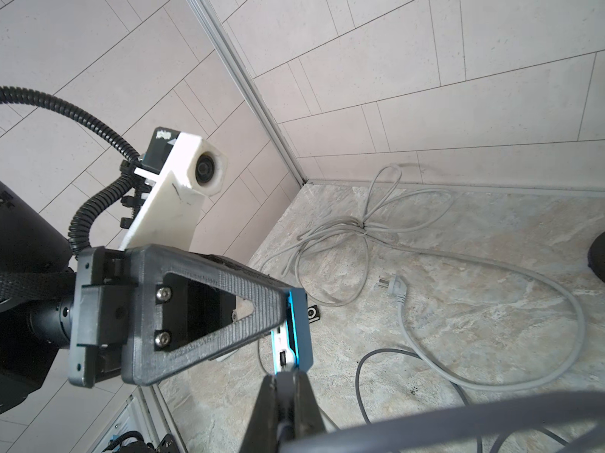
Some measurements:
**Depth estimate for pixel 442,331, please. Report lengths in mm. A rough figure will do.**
412 mm.

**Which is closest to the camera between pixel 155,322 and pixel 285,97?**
Pixel 155,322.

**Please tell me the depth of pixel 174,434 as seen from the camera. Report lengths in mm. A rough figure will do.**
504 mm.

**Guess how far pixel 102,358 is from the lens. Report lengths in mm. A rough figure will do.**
119 mm.

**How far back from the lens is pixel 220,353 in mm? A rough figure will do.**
118 mm.

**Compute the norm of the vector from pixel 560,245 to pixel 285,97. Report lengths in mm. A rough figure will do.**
613 mm.

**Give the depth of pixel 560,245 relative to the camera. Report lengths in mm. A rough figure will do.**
418 mm.

